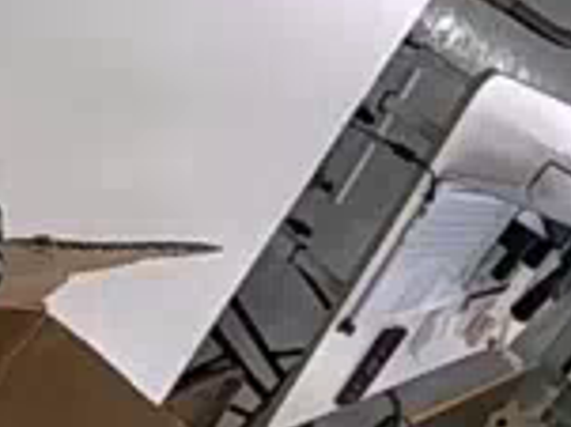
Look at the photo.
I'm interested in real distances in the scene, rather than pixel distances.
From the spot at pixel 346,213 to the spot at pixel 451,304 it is 1.326 m.
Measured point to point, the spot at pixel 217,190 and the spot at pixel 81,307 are 0.104 m apart.
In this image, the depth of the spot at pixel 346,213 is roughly 2.718 m.
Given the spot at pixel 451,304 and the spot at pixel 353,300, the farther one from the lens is the spot at pixel 451,304.
